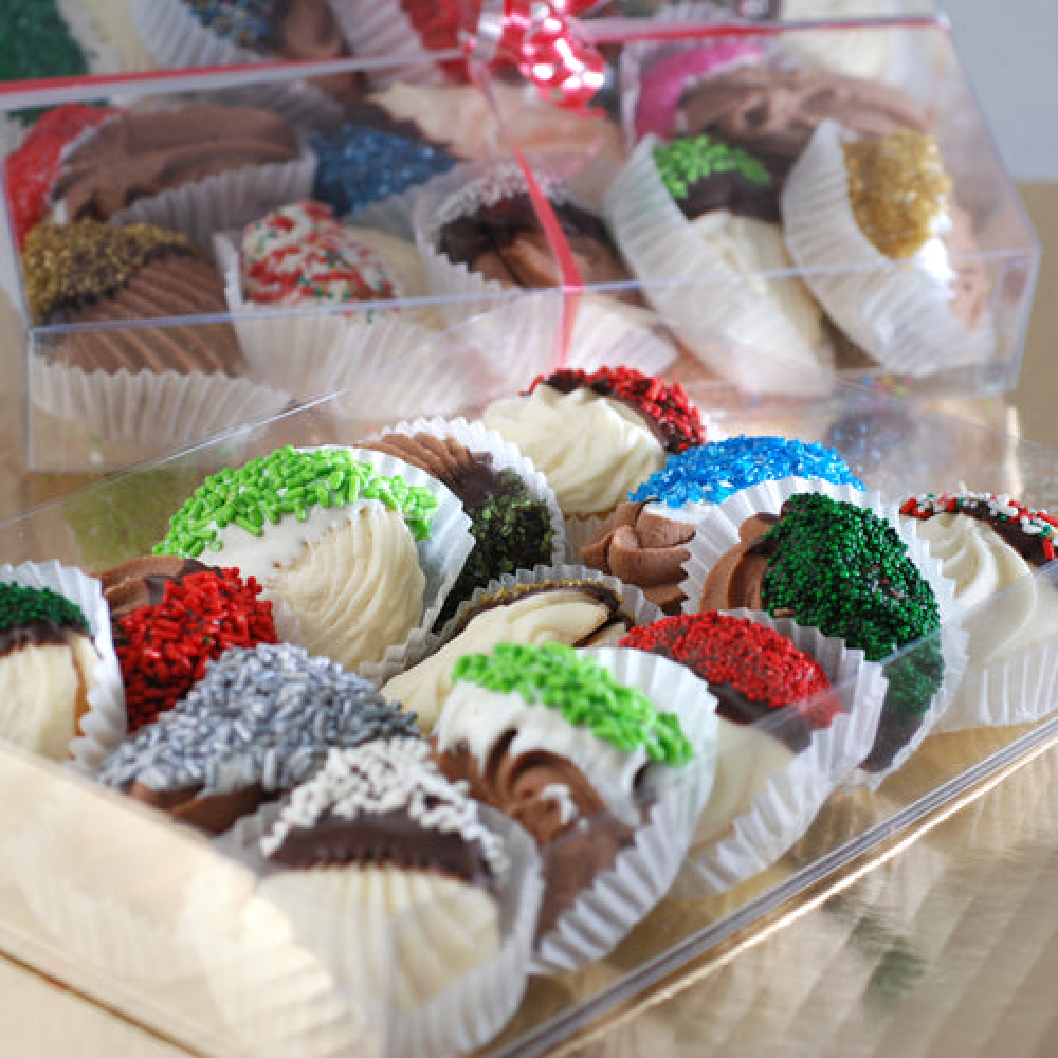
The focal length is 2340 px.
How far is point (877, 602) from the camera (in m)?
0.383
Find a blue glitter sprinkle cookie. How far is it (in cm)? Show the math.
Pixel: (697, 496)
Opposite edges: (591, 566), (822, 445)
Apparent size = sqrt((822 - 591)^2 + (566 - 445)^2) = 261 px
Real size ≈ 4.7 cm
Distance = focal length * real size / apparent size = 2340 * 4.7 / 261 = 42.1 cm
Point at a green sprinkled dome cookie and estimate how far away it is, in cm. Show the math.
Pixel: (574, 756)
Opposite edges: (460, 659), (684, 849)
Apparent size = sqrt((684 - 460)^2 + (849 - 659)^2) = 294 px
Real size ≈ 4.3 cm
Distance = focal length * real size / apparent size = 2340 * 4.3 / 294 = 34.2 cm
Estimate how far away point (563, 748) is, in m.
0.340
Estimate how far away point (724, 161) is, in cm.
57.2
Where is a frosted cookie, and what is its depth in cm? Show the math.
Pixel: (248, 733)
Opposite edges: (108, 783), (371, 686)
Apparent size = sqrt((371 - 108)^2 + (783 - 686)^2) = 280 px
Real size ≈ 4.2 cm
Distance = focal length * real size / apparent size = 2340 * 4.2 / 280 = 35.1 cm
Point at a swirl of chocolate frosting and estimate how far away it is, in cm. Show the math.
Pixel: (792, 108)
Opposite edges: (682, 111), (921, 108)
Apparent size = sqrt((921 - 682)^2 + (111 - 108)^2) = 239 px
Real size ≈ 6.1 cm
Distance = focal length * real size / apparent size = 2340 * 6.1 / 239 = 59.7 cm
